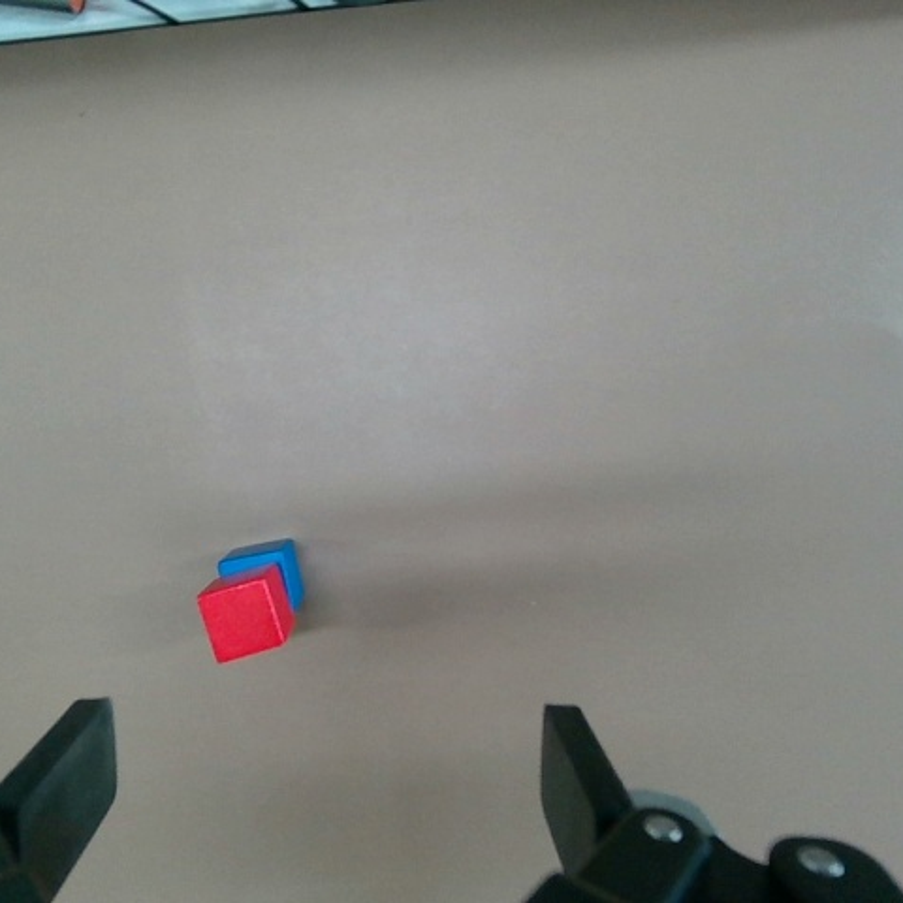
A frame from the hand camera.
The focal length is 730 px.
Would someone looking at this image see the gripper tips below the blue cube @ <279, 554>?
yes
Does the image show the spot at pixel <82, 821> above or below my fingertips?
below
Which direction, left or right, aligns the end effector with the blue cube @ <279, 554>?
left
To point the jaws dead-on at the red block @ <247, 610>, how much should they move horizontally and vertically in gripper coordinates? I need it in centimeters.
left by 7.7 cm, then down by 8.1 cm
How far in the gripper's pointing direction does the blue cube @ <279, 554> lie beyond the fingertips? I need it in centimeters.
roughly 37.1 cm
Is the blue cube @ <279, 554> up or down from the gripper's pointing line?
down
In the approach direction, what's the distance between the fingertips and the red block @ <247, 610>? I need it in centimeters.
roughly 31.5 cm
